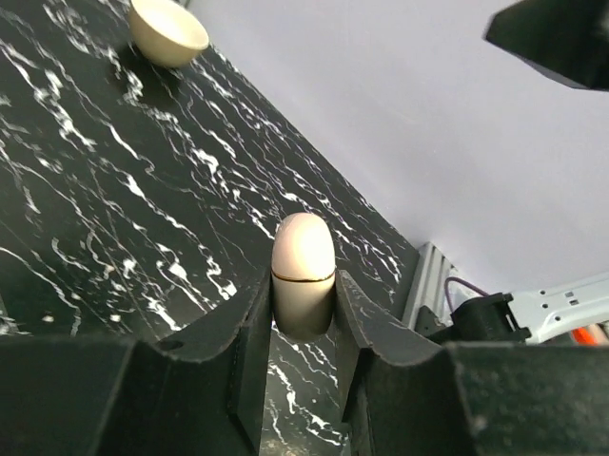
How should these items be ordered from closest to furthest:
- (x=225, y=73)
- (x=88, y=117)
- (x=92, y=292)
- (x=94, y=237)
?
(x=92, y=292), (x=94, y=237), (x=88, y=117), (x=225, y=73)

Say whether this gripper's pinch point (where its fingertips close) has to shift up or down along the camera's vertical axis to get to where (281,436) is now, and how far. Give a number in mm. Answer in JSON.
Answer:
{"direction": "down", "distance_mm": 177}

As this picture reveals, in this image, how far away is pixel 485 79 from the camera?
2.061 feet

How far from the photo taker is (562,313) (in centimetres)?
43.5

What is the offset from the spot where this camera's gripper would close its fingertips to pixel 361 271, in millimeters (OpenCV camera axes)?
(89, 44, 439)

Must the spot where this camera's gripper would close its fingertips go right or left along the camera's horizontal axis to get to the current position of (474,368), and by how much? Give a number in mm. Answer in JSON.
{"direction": "right", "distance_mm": 17}

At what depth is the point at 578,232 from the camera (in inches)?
27.08

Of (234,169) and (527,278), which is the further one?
(527,278)

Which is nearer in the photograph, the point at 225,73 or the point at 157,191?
the point at 157,191

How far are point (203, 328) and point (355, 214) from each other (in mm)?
605

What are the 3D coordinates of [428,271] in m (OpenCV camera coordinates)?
(0.241, 0.078, 0.726)

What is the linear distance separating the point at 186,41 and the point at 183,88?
0.237 feet

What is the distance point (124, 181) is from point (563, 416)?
0.440 meters

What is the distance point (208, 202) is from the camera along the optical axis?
46.8cm

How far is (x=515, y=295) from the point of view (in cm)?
46.4

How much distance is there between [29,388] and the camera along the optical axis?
3.1cm

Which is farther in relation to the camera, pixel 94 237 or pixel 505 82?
pixel 505 82

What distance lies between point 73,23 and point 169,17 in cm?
13.2

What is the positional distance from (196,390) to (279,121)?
0.691 m

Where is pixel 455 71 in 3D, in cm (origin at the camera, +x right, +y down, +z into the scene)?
(26.0, -27.8, 63.9)

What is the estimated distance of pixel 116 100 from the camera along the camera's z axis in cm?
46.7

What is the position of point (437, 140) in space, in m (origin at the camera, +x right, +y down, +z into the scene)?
(0.250, -0.174, 0.702)

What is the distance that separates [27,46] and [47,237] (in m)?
0.265

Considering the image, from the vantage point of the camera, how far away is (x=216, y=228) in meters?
0.450

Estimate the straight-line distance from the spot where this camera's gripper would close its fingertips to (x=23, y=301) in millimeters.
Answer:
257

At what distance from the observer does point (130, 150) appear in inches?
17.17

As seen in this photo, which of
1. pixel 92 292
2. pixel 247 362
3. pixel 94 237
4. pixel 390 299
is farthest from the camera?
pixel 390 299
